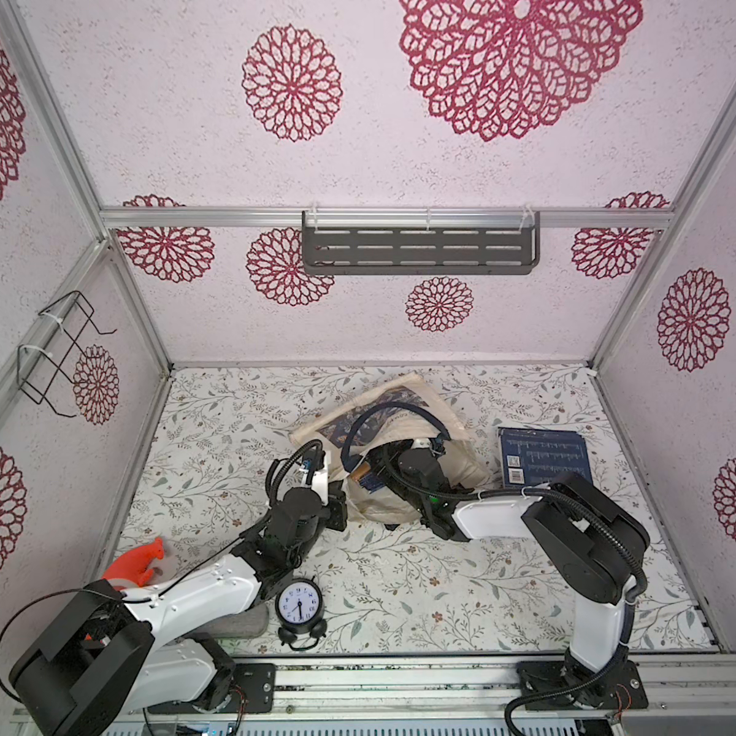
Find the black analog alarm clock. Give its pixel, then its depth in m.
(299, 602), 0.816 m
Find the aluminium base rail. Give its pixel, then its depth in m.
(682, 685), 0.770 m
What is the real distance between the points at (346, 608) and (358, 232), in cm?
74.7
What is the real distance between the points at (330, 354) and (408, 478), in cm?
59.3
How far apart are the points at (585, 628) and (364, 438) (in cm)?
47.6
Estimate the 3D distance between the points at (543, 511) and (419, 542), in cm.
42.7
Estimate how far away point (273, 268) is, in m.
1.06
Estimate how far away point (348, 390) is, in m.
1.19
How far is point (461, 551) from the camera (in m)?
0.91
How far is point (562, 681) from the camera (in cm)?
75.3
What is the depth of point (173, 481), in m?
1.01
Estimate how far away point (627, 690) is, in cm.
74.8
